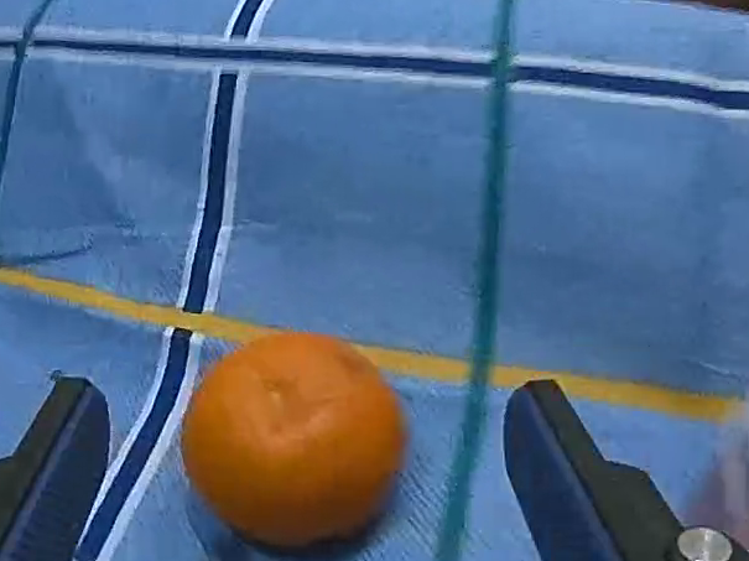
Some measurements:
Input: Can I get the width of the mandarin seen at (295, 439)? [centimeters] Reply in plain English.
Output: Measured across, the mandarin seen at (295, 439) comes to 4.6 cm.
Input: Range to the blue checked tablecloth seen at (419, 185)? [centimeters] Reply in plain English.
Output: The blue checked tablecloth seen at (419, 185) has a depth from the camera of 19.7 cm.
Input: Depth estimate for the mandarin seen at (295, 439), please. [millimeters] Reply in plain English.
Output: The z-distance from the camera to the mandarin seen at (295, 439) is 143 mm.
